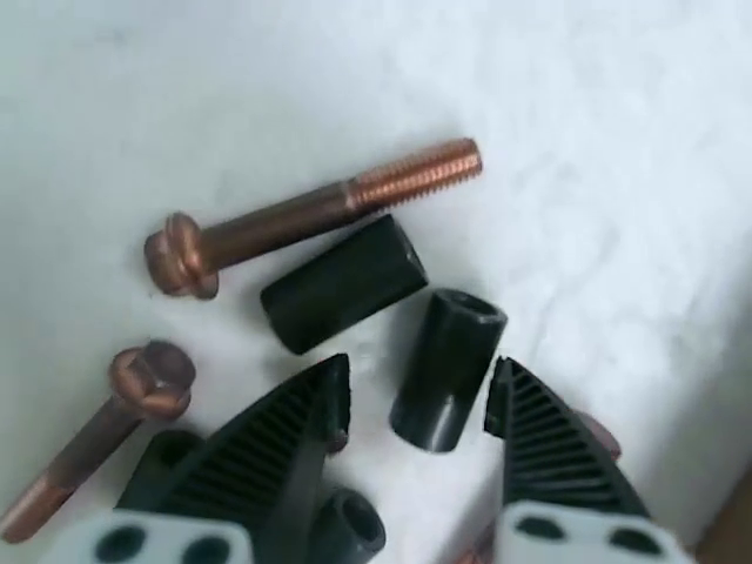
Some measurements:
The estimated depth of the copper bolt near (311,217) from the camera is 11 cm.
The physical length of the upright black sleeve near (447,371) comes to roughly 4 cm.
